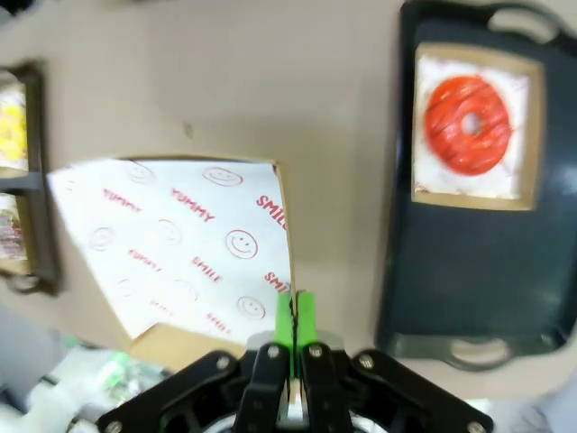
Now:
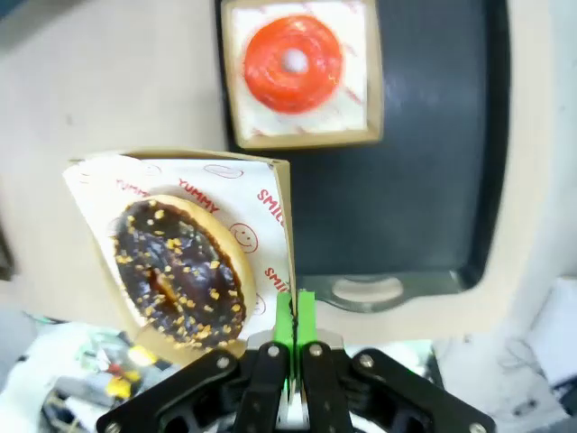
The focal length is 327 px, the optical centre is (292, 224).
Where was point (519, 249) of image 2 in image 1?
out of view
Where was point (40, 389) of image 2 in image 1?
[64, 414]
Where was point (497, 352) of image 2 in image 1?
[513, 418]
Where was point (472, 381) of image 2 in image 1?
out of view
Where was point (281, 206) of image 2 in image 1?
moved
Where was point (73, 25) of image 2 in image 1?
[210, 26]
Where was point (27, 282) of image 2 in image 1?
[74, 301]
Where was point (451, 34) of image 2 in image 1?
[576, 120]
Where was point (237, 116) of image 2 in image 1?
[408, 168]
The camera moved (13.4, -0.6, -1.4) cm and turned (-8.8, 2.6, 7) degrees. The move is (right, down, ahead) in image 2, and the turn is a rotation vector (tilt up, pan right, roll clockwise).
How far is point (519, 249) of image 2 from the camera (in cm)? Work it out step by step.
Same point in image 1: out of view, so can't triangulate
Depth ≈ 35.7 cm
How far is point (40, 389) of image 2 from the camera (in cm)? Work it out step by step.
Same point in image 1: (64, 414)
Lens distortion: too large to triangulate
Depth ≈ 55.0 cm
